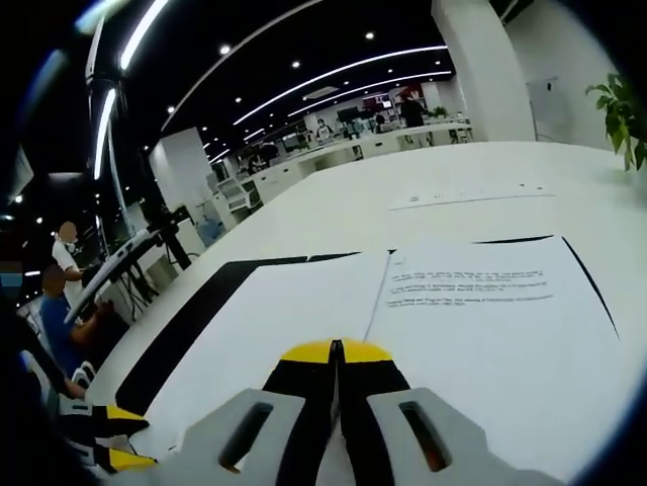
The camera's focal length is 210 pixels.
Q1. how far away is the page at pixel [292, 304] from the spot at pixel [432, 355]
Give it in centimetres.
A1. 12.9 cm

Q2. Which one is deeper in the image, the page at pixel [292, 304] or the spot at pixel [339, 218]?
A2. the spot at pixel [339, 218]

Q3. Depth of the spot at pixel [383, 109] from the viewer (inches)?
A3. 157.1 in

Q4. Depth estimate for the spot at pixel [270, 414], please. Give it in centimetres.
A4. 4.7 cm

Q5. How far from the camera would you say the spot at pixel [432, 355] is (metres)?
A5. 0.099 m

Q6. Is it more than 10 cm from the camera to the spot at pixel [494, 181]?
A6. yep

